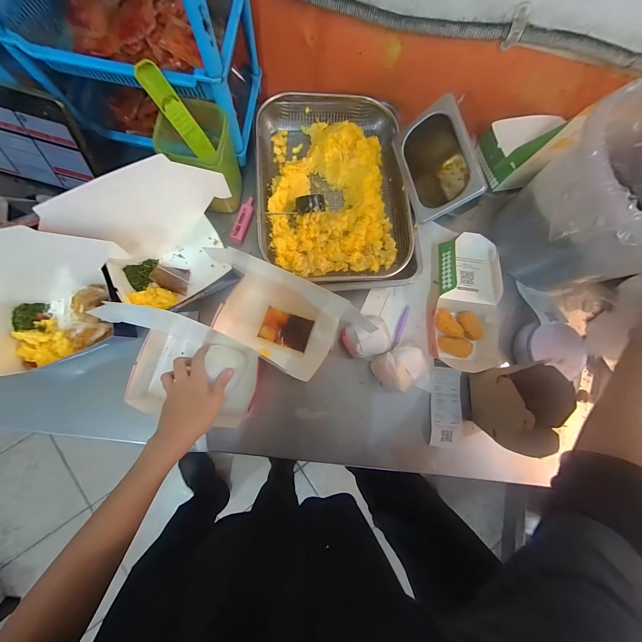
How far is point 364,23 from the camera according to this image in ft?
1.55

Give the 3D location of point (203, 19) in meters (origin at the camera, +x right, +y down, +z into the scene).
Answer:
(-0.132, -0.339, 0.304)

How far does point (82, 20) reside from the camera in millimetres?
379

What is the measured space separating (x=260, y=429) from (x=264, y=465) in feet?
3.12

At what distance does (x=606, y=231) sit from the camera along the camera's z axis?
34.9cm

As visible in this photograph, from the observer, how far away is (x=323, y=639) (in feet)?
1.75

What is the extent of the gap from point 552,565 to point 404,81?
2.508 ft

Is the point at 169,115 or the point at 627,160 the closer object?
the point at 169,115

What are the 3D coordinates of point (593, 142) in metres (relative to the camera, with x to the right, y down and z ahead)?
(0.349, -0.229, 0.347)

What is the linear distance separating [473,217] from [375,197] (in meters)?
0.23

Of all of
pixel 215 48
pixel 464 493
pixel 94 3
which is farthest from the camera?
pixel 464 493

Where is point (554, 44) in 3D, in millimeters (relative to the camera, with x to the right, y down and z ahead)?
(392, -464, 454)

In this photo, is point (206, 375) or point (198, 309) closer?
point (206, 375)

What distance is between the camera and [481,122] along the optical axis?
0.59 meters

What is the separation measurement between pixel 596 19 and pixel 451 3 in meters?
0.22

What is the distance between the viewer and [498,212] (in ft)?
1.92

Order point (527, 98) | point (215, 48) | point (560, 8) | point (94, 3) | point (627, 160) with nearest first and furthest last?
point (215, 48), point (94, 3), point (560, 8), point (627, 160), point (527, 98)

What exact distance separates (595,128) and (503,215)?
0.20m

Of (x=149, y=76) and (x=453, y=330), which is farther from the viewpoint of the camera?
(x=453, y=330)

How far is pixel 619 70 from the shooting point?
46.3 centimetres

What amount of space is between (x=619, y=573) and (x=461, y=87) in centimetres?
74.4

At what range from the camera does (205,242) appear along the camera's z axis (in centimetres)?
51.7

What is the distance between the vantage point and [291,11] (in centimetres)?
46.9
